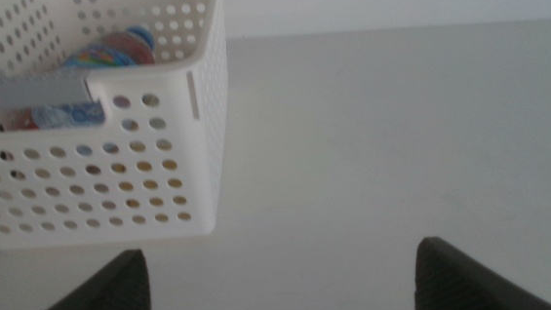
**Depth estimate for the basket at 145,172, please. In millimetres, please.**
271

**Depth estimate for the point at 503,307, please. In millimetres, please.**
79

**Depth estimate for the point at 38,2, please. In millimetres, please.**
421

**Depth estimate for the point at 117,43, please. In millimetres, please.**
391

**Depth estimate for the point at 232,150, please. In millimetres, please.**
396

